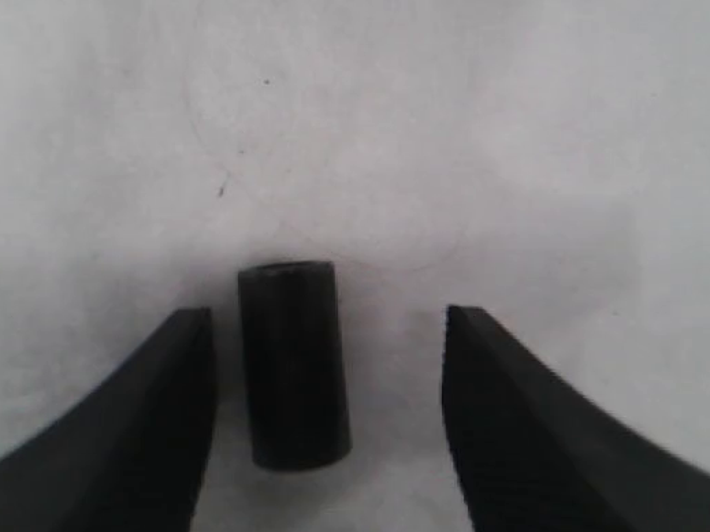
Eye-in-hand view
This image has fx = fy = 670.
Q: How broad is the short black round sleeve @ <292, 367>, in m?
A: 0.017 m
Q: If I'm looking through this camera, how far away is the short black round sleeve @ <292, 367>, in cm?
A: 11.3 cm
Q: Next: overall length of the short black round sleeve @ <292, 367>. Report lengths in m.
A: 0.034 m
